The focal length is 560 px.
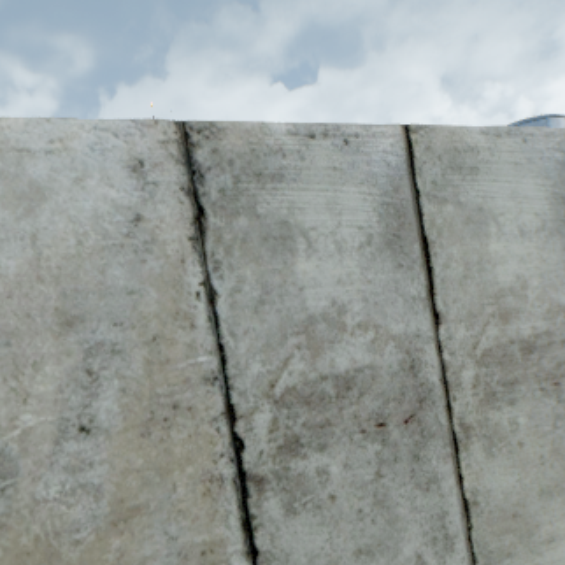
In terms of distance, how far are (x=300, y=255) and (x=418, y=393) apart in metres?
0.92

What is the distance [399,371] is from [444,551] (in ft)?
3.09

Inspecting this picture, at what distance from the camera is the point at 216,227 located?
8.26ft

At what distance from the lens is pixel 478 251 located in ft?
10.4

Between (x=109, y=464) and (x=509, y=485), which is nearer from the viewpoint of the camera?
(x=109, y=464)

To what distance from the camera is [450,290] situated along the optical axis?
9.95 feet

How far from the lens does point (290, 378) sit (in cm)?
254

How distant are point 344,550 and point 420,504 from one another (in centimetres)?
47

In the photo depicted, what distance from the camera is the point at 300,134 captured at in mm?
2802

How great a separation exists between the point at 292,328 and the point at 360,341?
37cm

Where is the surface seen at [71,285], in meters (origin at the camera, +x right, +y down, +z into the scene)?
(-0.84, 0.02, 2.19)

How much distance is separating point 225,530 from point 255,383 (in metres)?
0.65

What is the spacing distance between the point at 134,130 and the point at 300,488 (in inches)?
67.6

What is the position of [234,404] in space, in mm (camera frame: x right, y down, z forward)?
(-213, 537, 2392)

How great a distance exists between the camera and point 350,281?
9.10 ft

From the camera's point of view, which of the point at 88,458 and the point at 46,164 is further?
the point at 46,164

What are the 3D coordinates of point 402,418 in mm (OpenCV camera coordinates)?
(590, 681, 2760)

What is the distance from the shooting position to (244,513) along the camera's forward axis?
91.1 inches

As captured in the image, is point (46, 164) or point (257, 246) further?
point (257, 246)

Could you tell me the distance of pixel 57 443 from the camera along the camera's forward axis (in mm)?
2045

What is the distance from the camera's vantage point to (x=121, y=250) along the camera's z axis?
2312mm

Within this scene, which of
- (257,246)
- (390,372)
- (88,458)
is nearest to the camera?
(88,458)

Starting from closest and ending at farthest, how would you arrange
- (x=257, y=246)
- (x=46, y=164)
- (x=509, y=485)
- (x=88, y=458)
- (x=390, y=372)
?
(x=88, y=458) < (x=46, y=164) < (x=257, y=246) < (x=390, y=372) < (x=509, y=485)
